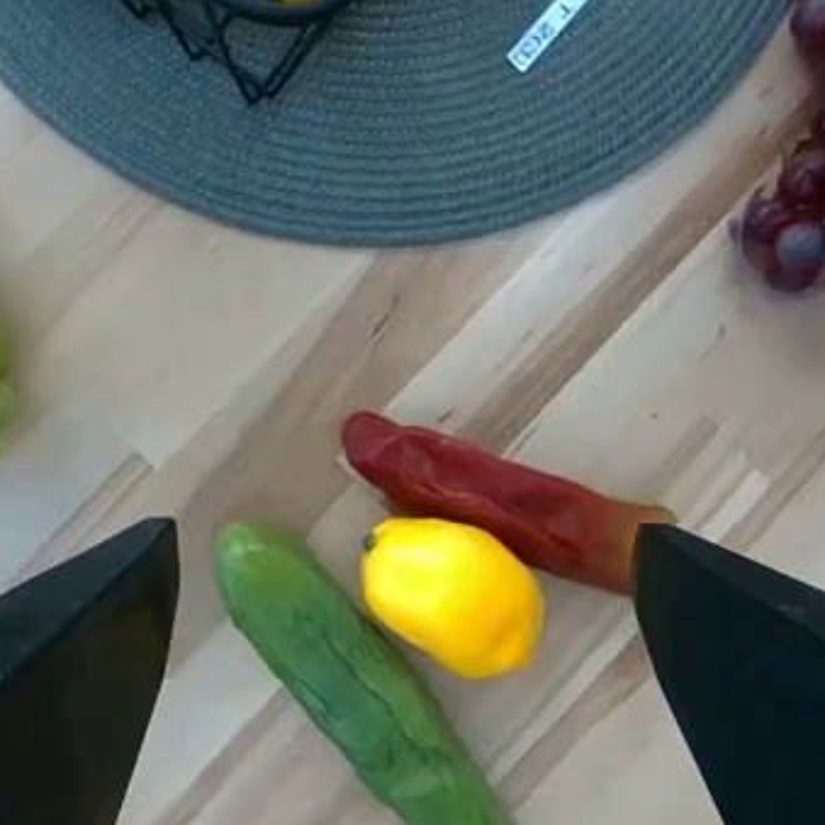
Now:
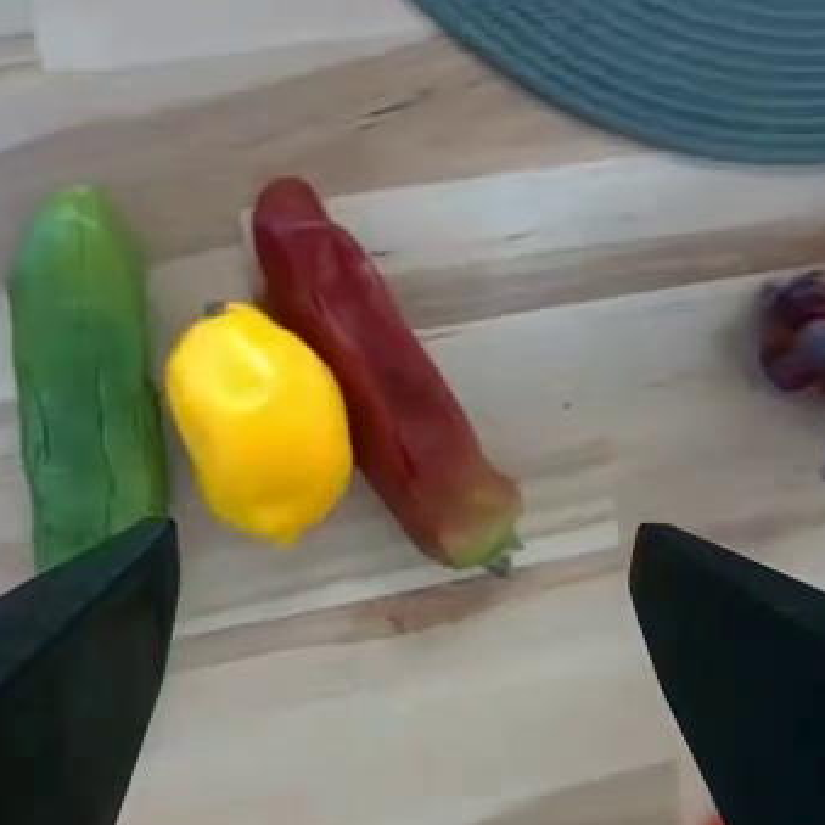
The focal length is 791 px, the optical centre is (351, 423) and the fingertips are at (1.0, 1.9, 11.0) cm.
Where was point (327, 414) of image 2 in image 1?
[492, 559]
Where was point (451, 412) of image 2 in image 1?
[573, 492]
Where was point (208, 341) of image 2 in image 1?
[380, 567]
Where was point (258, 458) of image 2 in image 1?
[469, 621]
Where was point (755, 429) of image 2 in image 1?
[806, 326]
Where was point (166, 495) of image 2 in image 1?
[424, 685]
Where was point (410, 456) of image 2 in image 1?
[567, 541]
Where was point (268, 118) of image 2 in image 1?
[311, 388]
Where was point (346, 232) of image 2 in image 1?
[416, 427]
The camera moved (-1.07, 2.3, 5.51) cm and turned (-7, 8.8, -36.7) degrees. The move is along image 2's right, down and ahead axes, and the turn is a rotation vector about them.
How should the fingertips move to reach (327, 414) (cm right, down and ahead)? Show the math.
In image 1: (492, 559)
Lens distortion: small
Corrected for the turn = (492, 559) rotated by (7, -8.8, 36.7) degrees = (299, 485)
Shift in y = 485 - 414 = 71 px
Pixels from centre = 485 - 423 = 62 px
Depth = (focal length * move down - pixels from centre * move ahead) / shift = (791 * 2.3 - 62 * 5.51) / 71 = (1819.3 - 341.62) / 71 = 1477.68 / 71 = 20.8 cm
Right of the camera = (x - centre x) * depth / focal length = (327 - 351) * 20.8 / 791 = -0.6 cm
Down from the camera = (y - centre y) * depth / focal length = (414 - 423) * 20.8 / 791 = -0.2 cm
Offset = (right, down, depth) - fingertips = (-0.6, -0.2, 20.8) - (1.0, 1.9, 11.0) = (-1.6, -2.1, 9.8) cm
Between the fingers? no
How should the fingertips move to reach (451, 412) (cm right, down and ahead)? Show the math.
In image 1: (573, 492)
Lens distortion: small
Corrected for the turn = (573, 492) rotated by (7, -8.8, 36.7) degrees = (400, 479)
Shift in y = 479 - 412 = 67 px
Pixels from centre = 479 - 423 = 56 px
Depth = (focal length * move down - pixels from centre * move ahead) / shift = (791 * 2.3 - 56 * 5.51) / 67 = (1819.3 - 308.56) / 67 = 1510.74 / 67 = 22.5 cm
Right of the camera = (x - centre x) * depth / focal length = (451 - 351) * 22.5 / 791 = 2.8 cm
Down from the camera = (y - centre y) * depth / focal length = (412 - 423) * 22.5 / 791 = -0.3 cm
Offset = (right, down, depth) - fingertips = (2.8, -0.3, 22.5) - (1.0, 1.9, 11.0) = (1.8, -2.2, 11.5) cm
Between the fingers? no
